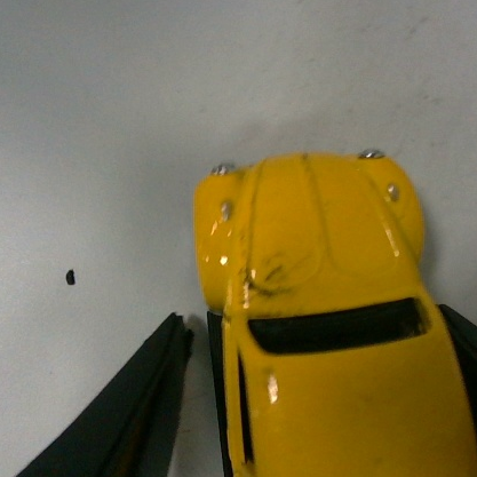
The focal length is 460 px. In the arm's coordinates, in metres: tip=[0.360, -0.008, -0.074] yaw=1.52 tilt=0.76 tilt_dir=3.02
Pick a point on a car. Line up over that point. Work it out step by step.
Car: at (324, 317)
Going straight down, the gripper lands at: (285, 320)
Offset right in the picture ≈ 0.004 m
Offset up in the picture ≈ 0.000 m
Picture right, in the arm's axes = (cos(yaw), sin(yaw)) = (cos(1.52), sin(1.52)) = (0.051, 0.999)
Picture up, in the arm's axes = (-sin(yaw), cos(yaw)) = (-0.999, 0.051)
Move = offset right * picture right + offset up * picture up = 0.004 * (0.051, 0.999) + 0.000 * (-0.999, 0.051) = (0.000, 0.004) m
Target = tip + move = (0.360, -0.008) + (0.000, 0.004) = (0.360, -0.004) m
Distance to move = sqrt(0.000^2 + 0.004^2) = 0.004 m
Lined up before the move (within 0.02 m)? 0.004 < 0.02, so yes
